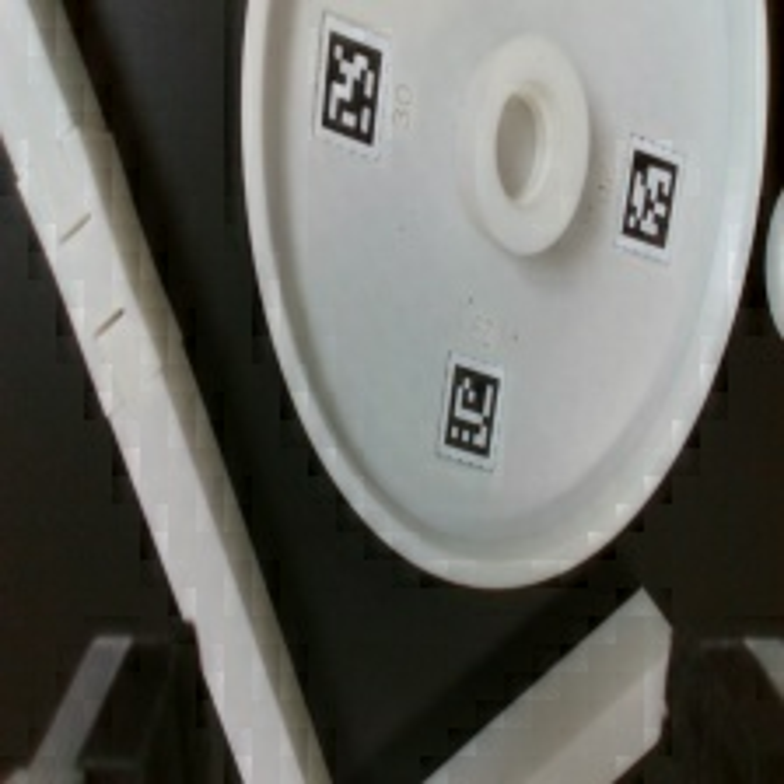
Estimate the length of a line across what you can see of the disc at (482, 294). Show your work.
True span: about 18.5 cm
Edge pixels: (264, 294), (736, 294)
Span in pixels = 736 - 264 = 472 px
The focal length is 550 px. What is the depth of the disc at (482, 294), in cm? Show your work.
Distance from the camera = focal length * true span / span in pixels = 550 * 18.5 / 472 = 21.6 cm
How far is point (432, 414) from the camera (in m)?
0.230
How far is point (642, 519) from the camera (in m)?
0.252
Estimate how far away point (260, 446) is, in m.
0.223
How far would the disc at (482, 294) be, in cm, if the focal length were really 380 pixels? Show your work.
Distance from the camera = focal length * true span / span in pixels = 380 * 18.5 / 472 = 14.9 cm
